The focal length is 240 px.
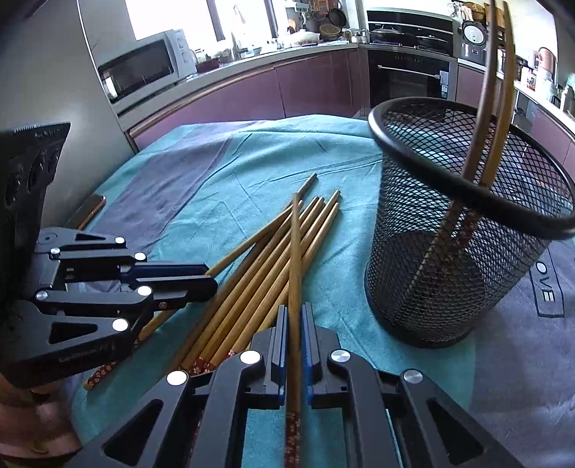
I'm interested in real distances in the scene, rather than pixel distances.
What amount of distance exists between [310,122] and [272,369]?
0.28m

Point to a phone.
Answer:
(89, 211)

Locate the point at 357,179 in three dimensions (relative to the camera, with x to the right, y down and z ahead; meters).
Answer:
(0.062, -0.049, 0.201)

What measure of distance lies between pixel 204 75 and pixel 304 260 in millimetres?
770

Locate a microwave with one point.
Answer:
[141,69]

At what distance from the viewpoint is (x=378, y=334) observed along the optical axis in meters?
0.11

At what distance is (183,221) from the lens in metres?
0.20

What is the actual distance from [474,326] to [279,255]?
0.437 ft

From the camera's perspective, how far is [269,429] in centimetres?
8.5

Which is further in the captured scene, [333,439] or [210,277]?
[210,277]

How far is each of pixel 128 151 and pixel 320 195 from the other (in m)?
0.49

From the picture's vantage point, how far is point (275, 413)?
9.1cm

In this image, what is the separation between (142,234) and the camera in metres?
0.21

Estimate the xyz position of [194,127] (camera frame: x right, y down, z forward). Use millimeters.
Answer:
(-187, -217, 417)

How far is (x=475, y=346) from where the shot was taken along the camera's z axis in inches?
3.50

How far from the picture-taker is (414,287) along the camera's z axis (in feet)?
0.28

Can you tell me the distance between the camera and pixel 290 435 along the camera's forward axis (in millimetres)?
77

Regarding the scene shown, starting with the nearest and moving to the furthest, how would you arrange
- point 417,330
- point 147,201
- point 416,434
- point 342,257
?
point 416,434 < point 417,330 < point 342,257 < point 147,201

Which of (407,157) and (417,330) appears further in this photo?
(417,330)
